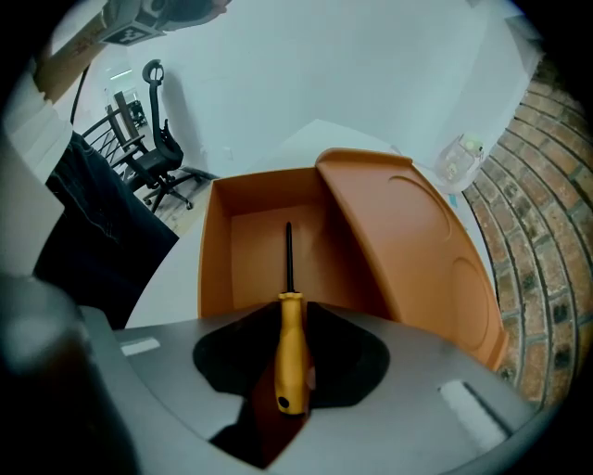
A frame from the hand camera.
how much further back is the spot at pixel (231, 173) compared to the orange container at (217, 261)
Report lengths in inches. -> 34.8
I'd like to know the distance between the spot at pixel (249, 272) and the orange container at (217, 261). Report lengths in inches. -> 1.4
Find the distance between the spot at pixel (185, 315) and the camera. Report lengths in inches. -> 4.1
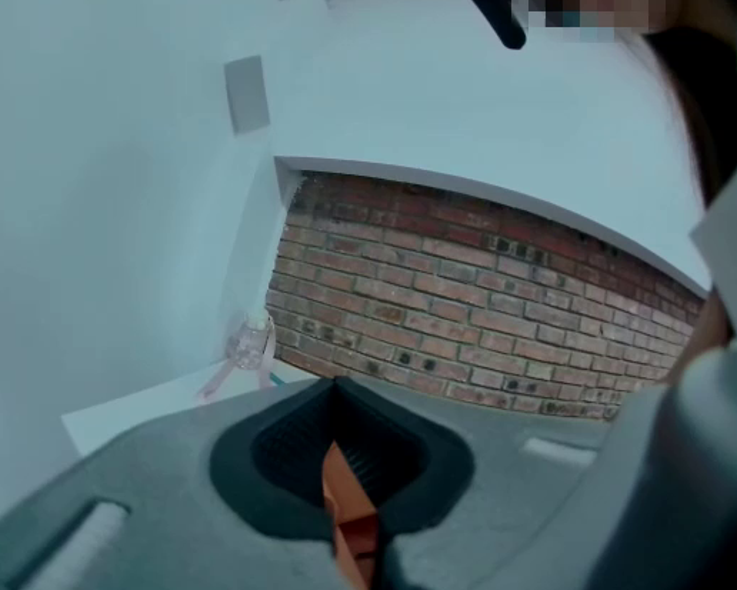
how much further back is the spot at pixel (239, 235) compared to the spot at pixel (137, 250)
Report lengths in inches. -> 8.1
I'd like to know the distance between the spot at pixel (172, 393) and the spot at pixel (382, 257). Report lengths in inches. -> 26.4
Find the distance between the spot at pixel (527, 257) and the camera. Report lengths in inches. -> 24.8
